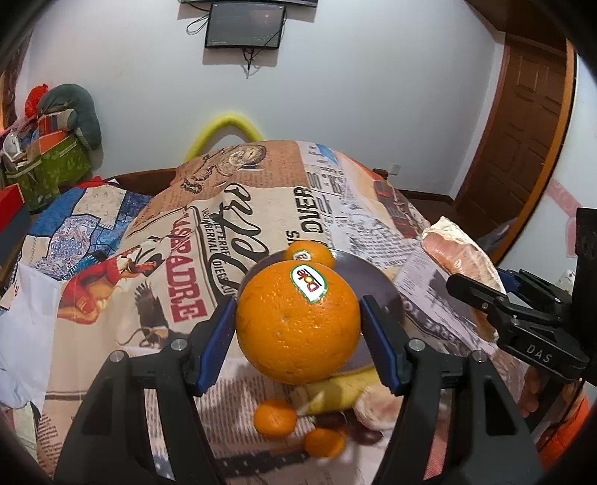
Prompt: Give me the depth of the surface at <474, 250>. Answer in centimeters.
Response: Somewhere near 15.3 cm.

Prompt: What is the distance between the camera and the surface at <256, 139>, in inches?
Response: Maybe 49.8 in.

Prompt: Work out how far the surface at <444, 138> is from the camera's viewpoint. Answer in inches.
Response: It's roughly 60.6 in from the lens.

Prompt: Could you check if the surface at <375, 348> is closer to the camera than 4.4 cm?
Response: no

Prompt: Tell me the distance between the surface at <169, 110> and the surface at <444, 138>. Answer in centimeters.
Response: The distance is about 206.8 cm.

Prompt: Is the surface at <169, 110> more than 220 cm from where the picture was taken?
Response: no

